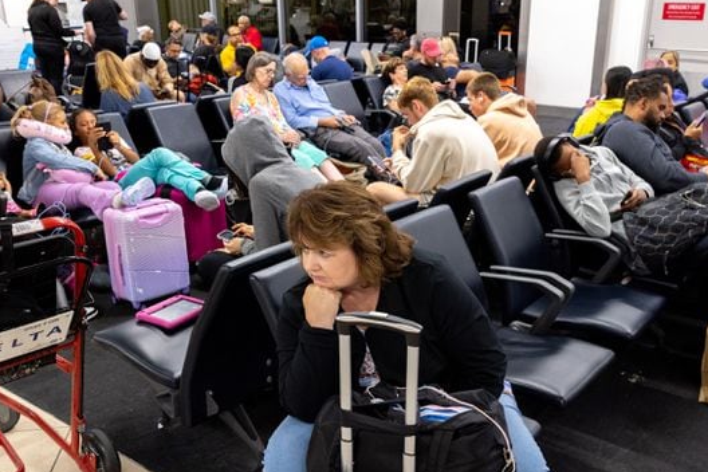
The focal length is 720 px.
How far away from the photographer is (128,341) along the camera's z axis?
2442 millimetres

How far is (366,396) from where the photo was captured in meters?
1.52

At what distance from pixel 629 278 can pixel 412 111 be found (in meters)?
1.47

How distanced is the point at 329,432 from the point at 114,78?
4672 mm

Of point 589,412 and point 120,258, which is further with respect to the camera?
point 120,258

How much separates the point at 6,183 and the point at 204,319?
2395mm

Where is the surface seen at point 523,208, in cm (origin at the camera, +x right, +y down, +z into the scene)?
(69, -11, 294)

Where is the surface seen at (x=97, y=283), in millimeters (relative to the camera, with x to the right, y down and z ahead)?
(-1462, 274, 4142)

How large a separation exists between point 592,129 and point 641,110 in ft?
3.42

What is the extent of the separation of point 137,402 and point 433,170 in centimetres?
167

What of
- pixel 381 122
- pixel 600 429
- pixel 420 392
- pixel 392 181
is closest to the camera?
pixel 420 392

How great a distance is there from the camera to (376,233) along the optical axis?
1.62m

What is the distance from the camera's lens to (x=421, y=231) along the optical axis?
2.42 m

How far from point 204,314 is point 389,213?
708 mm

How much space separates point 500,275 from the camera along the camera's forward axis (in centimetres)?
263

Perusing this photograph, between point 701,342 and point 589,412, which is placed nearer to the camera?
point 589,412

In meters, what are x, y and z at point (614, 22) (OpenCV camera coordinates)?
(3.20, -2.62, 8.92)

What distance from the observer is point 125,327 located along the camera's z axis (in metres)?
2.55

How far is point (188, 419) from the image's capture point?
84.9 inches

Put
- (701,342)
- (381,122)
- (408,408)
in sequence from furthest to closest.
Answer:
(381,122) → (701,342) → (408,408)

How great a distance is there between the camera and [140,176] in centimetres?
412

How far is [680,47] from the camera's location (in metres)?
8.45
